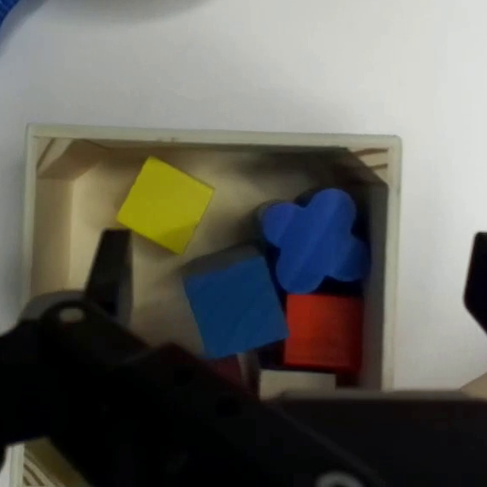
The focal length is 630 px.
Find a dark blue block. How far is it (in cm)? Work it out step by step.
Pixel: (228, 280)
Opposite edges: (193, 314), (273, 288)
Apparent size = sqrt((273 - 193)^2 + (314 - 288)^2) = 84 px
Actual size ≈ 2.9 cm
Distance = focal length * actual size / apparent size = 630 * 2.9 / 84 = 21.8 cm
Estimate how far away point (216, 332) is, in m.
0.215
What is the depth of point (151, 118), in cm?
28.1
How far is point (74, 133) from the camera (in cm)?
22.1
